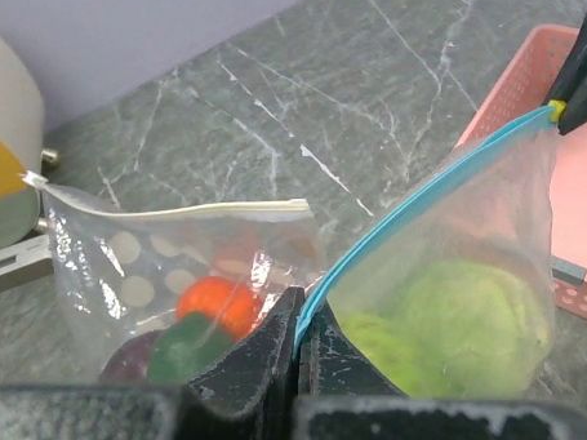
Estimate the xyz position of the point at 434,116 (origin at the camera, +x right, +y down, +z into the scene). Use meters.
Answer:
(0.172, -0.125, 0.608)

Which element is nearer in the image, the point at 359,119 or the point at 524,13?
the point at 359,119

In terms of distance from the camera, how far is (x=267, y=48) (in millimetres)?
758

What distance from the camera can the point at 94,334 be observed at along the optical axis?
50.3 cm

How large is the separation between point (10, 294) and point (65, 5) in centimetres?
35.7

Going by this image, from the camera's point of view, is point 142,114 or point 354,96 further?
point 142,114

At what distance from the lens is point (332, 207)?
55.7cm

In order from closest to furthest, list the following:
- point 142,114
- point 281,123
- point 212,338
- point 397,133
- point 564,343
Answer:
point 212,338 < point 564,343 < point 397,133 < point 281,123 < point 142,114

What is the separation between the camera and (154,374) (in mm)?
360

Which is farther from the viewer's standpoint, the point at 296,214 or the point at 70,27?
the point at 70,27

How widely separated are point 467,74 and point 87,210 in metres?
0.494

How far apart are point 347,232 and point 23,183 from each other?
336 millimetres

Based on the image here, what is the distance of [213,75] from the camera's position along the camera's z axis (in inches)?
29.31

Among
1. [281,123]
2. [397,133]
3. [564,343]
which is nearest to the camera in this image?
[564,343]

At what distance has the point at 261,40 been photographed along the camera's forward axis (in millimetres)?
772

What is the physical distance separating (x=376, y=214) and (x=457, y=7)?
1.282 feet

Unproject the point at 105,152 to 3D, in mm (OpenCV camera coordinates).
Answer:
(-249, -89, 689)

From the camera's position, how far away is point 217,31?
779 millimetres

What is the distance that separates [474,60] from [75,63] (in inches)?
20.90

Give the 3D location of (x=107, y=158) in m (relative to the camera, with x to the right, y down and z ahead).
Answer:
(-0.242, -0.081, 0.681)

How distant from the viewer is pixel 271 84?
705 mm

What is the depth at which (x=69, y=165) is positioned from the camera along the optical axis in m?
0.688

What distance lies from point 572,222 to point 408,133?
21.2 cm
